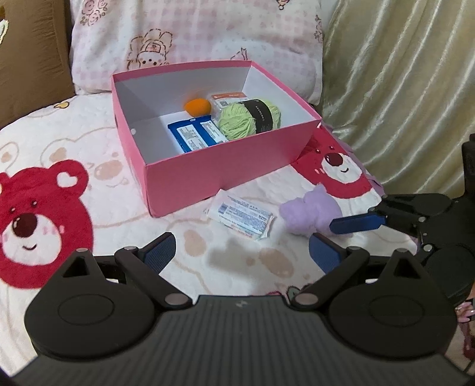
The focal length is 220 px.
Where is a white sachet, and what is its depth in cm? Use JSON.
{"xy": [240, 215], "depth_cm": 28.8}
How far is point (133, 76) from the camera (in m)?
0.29
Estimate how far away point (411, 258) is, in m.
0.07
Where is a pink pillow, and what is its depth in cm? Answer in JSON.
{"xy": [190, 39], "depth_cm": 38.9}
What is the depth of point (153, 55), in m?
0.38
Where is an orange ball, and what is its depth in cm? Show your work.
Pixel: (197, 107)
Endpoints: (184, 110), (211, 105)
Size in the image = sqrt((211 - 184)**2 + (110 - 105)**2) = 27 px
Physical size ~ 5.1 cm
Depth = focal length * physical size / size in the image = 220 * 5.1 / 27 = 41.6 cm
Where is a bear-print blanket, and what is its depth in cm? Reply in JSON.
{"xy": [74, 166], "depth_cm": 27.9}
